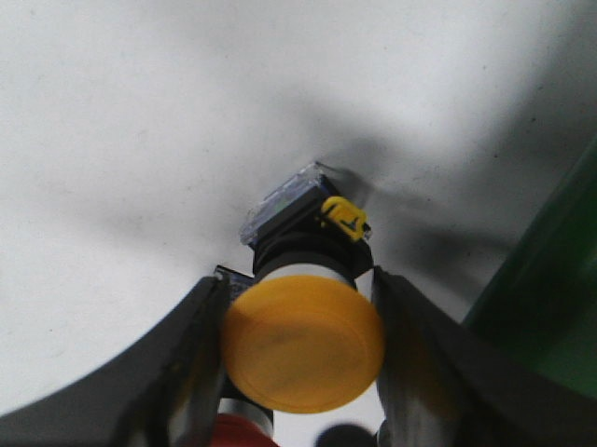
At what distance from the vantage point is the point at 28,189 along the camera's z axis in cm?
16.6

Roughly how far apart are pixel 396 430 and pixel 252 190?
0.310ft

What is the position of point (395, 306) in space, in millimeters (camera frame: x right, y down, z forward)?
(23, 24, 107)

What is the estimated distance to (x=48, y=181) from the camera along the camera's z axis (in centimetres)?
16.5

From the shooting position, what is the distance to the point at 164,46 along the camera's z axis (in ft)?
0.478

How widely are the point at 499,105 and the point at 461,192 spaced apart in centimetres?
3.4

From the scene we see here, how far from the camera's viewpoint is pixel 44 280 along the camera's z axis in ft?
0.601

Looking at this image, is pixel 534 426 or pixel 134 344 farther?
pixel 134 344

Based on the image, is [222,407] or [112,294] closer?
[222,407]

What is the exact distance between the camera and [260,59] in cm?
14.9

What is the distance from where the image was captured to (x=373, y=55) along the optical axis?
149mm

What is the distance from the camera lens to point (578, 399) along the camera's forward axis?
0.219 ft

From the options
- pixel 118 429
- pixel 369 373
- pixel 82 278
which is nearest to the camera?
pixel 118 429

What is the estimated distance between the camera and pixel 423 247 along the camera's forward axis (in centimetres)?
18.3

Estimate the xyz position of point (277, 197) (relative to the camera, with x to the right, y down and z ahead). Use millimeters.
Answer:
(-8, -2, 164)

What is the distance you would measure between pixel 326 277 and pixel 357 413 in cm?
13.3

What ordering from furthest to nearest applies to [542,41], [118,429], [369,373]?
[542,41] → [369,373] → [118,429]

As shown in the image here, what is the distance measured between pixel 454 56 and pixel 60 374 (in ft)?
0.680

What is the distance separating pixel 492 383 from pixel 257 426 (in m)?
0.075

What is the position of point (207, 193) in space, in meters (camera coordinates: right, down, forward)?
(-0.034, -0.004, 0.169)

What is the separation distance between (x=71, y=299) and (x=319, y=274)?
12.2 cm

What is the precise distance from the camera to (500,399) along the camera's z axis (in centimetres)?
6.6

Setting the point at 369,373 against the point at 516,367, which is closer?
the point at 516,367
